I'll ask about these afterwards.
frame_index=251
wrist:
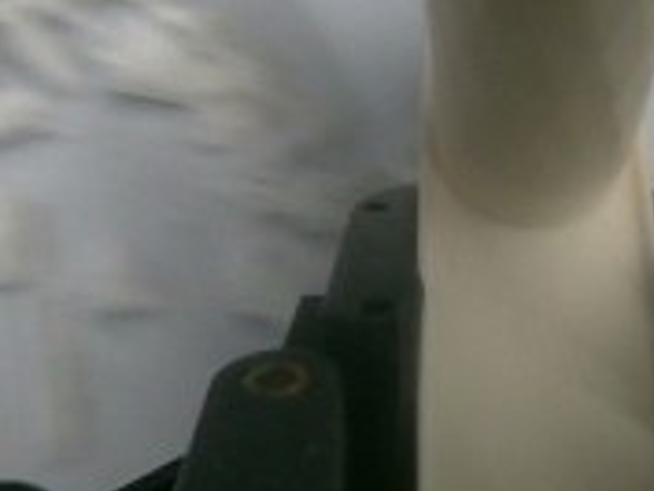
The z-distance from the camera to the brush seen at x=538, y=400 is 8 centimetres.
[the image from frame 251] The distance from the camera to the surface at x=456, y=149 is 9 centimetres.
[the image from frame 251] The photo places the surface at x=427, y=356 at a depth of 9 centimetres.
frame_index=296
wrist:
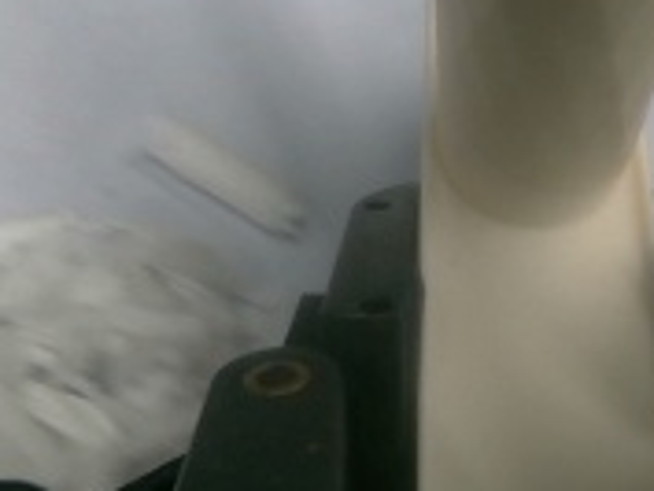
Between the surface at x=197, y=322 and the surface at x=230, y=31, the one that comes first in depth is the surface at x=197, y=322.
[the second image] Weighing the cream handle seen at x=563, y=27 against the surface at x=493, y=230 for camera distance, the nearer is the cream handle seen at x=563, y=27.
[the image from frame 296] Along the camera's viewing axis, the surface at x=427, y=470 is 8 centimetres out.
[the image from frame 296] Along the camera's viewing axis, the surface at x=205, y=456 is 7 centimetres out.
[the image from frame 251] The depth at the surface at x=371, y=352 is 8 centimetres.
